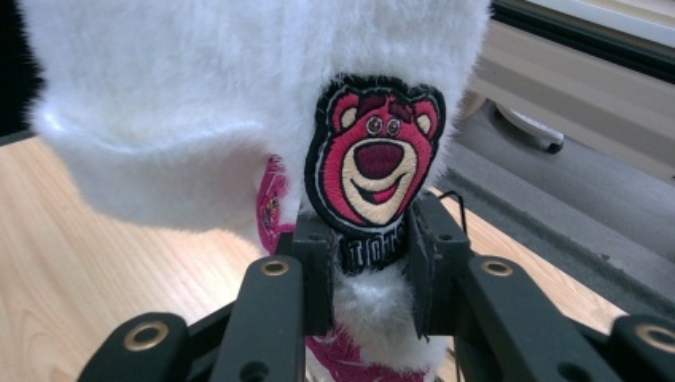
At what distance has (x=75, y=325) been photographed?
32.1cm

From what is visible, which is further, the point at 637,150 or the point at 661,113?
the point at 637,150

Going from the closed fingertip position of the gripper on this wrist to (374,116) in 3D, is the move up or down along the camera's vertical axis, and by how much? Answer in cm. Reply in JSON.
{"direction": "up", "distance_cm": 2.3}

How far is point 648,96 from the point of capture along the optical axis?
3.294ft

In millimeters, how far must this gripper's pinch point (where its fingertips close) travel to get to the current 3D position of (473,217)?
415

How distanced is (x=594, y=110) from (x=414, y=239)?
133.4 centimetres

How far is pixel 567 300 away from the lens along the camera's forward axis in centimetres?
40.7

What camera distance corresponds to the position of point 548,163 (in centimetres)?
159.3

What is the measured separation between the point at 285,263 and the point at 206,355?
0.072ft

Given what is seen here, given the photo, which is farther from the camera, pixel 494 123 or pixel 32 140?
pixel 494 123

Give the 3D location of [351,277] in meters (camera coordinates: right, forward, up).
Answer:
(0.004, 0.093, -0.023)

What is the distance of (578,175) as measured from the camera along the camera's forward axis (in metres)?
1.554

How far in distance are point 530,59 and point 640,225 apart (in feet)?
2.712

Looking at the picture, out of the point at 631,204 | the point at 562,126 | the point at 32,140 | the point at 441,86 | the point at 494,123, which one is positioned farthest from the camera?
the point at 494,123

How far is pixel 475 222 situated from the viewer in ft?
1.568

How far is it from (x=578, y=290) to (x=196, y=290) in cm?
44.5

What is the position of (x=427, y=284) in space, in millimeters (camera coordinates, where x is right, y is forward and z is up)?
(21, 80, -22)

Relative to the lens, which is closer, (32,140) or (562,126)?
(32,140)

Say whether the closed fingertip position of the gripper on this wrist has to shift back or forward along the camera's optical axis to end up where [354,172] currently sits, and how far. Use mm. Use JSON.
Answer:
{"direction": "back", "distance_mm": 30}

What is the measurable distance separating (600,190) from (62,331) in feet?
6.033

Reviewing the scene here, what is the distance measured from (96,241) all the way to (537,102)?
1336mm

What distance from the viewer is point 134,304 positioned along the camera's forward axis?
0.341m

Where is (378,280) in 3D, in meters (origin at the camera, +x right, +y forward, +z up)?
(0.011, 0.093, -0.024)

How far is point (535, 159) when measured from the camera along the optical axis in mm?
1603

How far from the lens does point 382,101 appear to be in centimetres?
7.5

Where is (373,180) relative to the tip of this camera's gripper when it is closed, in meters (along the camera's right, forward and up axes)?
(0.000, -0.028, 0.009)

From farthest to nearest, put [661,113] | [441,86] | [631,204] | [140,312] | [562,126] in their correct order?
[631,204]
[562,126]
[661,113]
[140,312]
[441,86]
